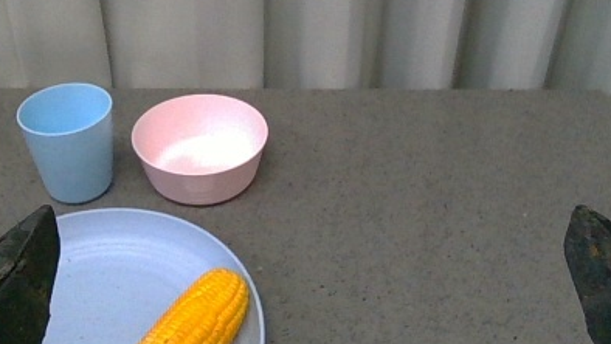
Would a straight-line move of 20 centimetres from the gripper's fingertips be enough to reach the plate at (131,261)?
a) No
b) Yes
a
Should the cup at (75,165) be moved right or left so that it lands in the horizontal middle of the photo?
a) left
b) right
b
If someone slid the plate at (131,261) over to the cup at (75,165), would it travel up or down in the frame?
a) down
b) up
b
